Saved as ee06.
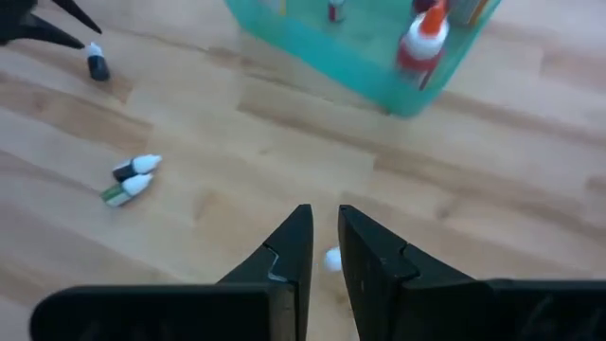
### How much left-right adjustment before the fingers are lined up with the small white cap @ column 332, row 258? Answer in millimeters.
right by 14 millimeters

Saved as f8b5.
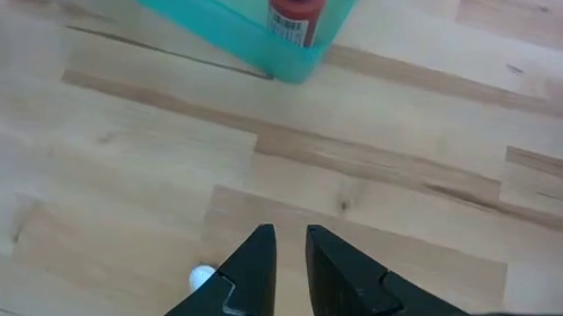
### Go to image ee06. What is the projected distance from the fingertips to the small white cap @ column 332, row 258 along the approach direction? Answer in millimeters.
113 millimeters

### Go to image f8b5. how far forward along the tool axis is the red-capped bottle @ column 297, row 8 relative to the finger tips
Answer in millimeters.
131 millimeters

